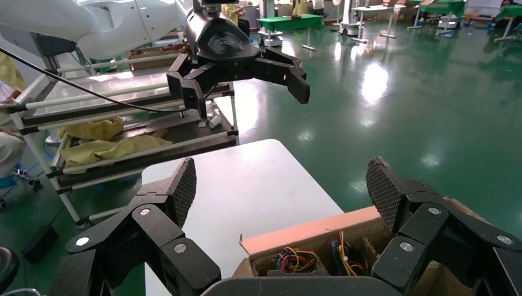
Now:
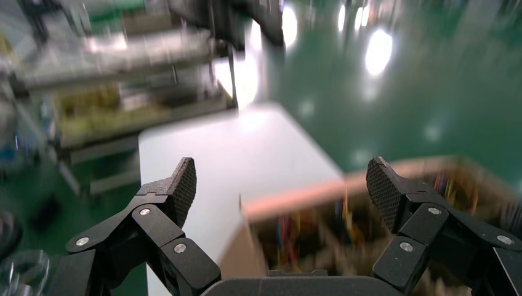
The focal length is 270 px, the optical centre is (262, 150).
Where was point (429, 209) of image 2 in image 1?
on the gripper
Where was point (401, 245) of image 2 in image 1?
on the gripper
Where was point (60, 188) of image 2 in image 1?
[59, 219]
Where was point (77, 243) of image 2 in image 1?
on the gripper
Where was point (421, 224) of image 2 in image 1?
on the gripper
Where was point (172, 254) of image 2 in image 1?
on the gripper
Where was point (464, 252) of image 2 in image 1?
on the gripper
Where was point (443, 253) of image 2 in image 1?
on the gripper
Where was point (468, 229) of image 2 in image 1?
on the gripper
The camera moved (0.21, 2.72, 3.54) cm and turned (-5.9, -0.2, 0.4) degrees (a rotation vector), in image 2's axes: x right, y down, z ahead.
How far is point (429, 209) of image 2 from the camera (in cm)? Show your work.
Match in image 1: it moves with the camera, so can't triangulate
Depth: about 9.8 cm
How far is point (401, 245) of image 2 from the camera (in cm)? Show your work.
Match in image 1: it moves with the camera, so can't triangulate
Depth: about 8.0 cm
